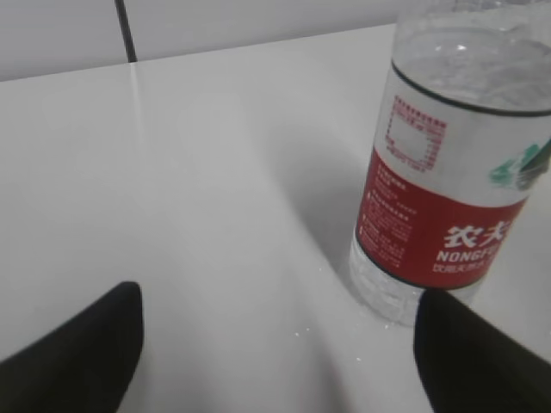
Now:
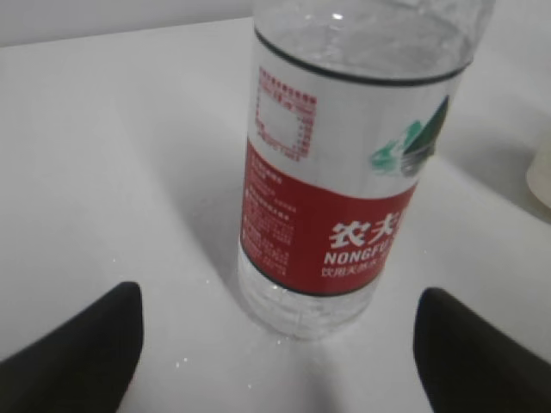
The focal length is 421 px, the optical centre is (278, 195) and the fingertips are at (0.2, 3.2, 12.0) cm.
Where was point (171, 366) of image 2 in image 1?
[292, 335]
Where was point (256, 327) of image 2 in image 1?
[364, 311]
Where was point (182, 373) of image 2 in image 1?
[300, 341]
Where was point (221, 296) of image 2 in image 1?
[332, 282]
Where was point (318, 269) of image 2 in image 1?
[430, 265]
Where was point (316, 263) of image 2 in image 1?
[429, 259]
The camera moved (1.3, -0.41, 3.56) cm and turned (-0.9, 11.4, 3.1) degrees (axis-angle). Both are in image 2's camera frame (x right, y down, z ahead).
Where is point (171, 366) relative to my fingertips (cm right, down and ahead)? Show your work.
In image 1: (292, 335)
Lens distortion: small
Corrected for the turn = (292, 335) rotated by (0.9, -11.4, -3.1) degrees = (215, 331)
Shift in x = 215 − 171 = 44 px
Pixels from centre = 215 − 278 = -63 px
Depth = (focal length × move right − pixels from centre × move ahead) ÷ shift = (421 × 1.3 − (-63) × 3.56) ÷ 44 = (547.3 − (-224.28)) ÷ 44 = 771.58 ÷ 44 = 17.5 cm
Right of the camera = (x − centre x) × depth ÷ focal length = (171 − 278) × 17.5 ÷ 421 = -4.4 cm
Down from the camera = (y − centre y) × depth ÷ focal length = (366 − 195) × 17.5 ÷ 421 = 7.1 cm
Offset = (right, down, depth) − fingertips = (-4.4, 7.1, 17.5) − (0.2, 3.2, 12.0) = (-4.6, 3.9, 5.5) cm
Between the fingers? no
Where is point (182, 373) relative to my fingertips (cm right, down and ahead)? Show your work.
In image 1: (300, 341)
Lens distortion: small
Corrected for the turn = (300, 341) rotated by (0.9, -11.4, -3.1) degrees = (224, 336)
Shift in x = 224 − 182 = 42 px
Pixels from centre = 224 − 278 = -54 px
Depth = (focal length × move right − pixels from centre × move ahead) ÷ shift = (421 × 1.3 − (-54) × 3.56) ÷ 42 = (547.3 − (-192.24)) ÷ 42 = 739.54 ÷ 42 = 17.6 cm
Right of the camera = (x − centre x) × depth ÷ focal length = (182 − 278) × 17.6 ÷ 421 = -4.0 cm
Down from the camera = (y − centre y) × depth ÷ focal length = (373 − 195) × 17.6 ÷ 421 = 7.4 cm
Offset = (right, down, depth) − fingertips = (-4.0, 7.4, 17.6) − (0.2, 3.2, 12.0) = (-4.2, 4.2, 5.6) cm
Between the fingers? no
